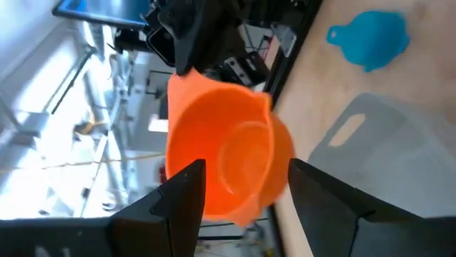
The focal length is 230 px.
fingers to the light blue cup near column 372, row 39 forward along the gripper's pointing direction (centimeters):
19.2
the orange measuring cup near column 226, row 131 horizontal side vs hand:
left
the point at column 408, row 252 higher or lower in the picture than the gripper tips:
lower
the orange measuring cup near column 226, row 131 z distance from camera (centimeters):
18.4
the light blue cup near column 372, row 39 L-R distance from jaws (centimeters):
right: 15.7
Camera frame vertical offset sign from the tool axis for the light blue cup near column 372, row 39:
up
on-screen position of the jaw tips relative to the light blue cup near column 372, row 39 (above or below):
below
